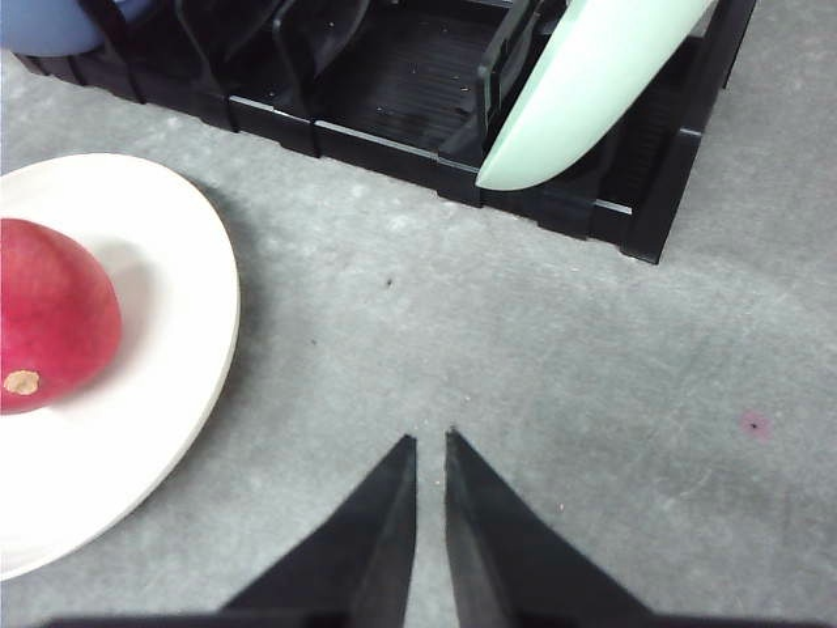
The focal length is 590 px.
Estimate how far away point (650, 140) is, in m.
0.247
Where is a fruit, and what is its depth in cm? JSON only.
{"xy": [49, 315], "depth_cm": 22.3}
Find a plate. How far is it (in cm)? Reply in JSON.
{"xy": [183, 326], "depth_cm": 27.6}
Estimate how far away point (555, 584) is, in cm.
7.2
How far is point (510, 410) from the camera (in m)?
0.236
